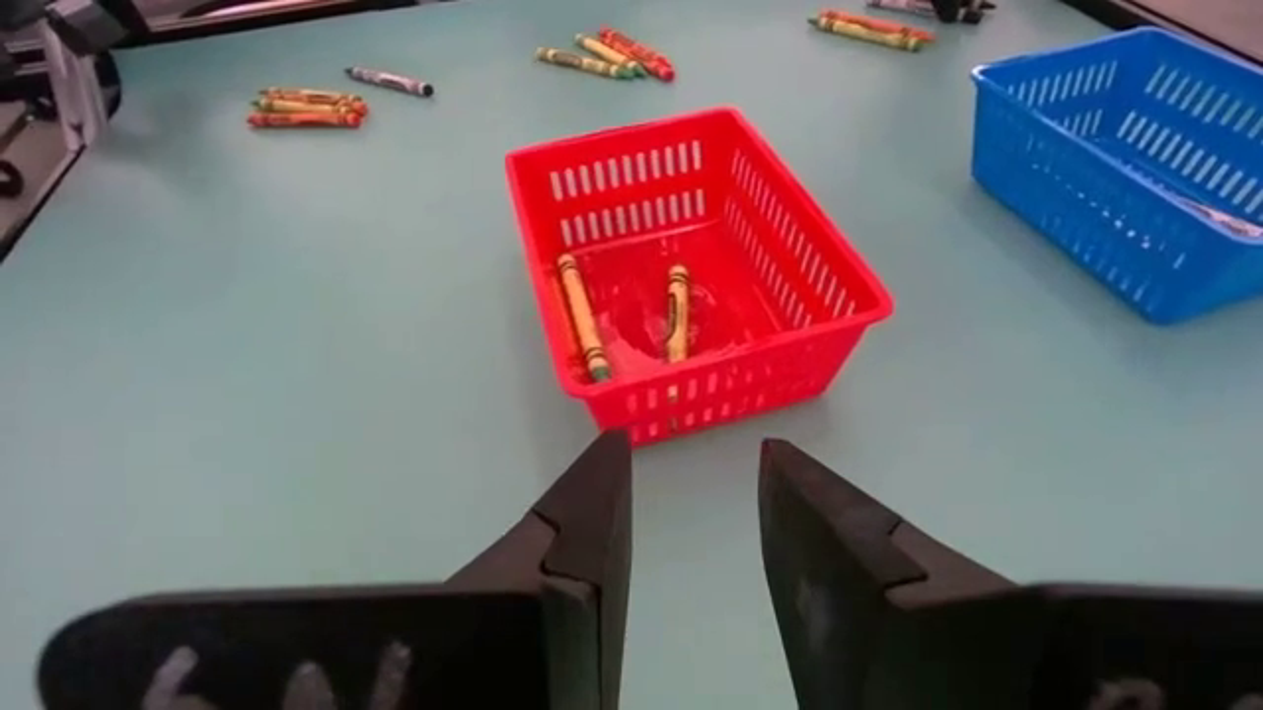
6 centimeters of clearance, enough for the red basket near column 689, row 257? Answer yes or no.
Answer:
no
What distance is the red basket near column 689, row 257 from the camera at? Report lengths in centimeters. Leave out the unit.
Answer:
32.2
